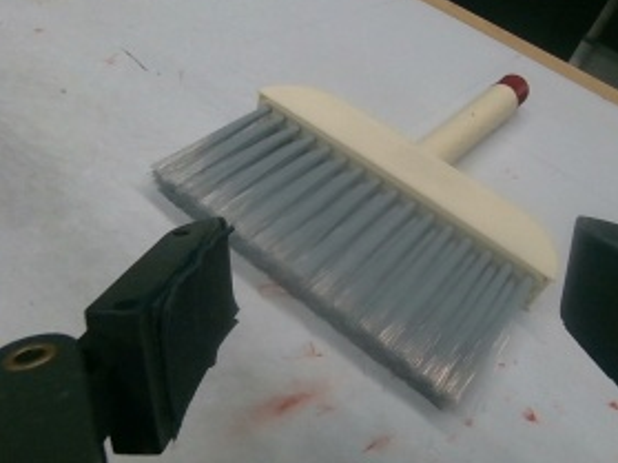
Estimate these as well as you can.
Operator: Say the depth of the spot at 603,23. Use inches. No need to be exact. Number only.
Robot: 55
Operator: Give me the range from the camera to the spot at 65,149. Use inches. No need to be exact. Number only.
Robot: 8
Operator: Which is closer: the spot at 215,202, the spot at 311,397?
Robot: spot at 311,397
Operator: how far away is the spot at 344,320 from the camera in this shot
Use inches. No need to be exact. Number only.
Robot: 7
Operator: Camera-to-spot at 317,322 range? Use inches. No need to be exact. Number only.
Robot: 7
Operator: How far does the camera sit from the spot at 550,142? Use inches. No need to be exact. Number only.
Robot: 12
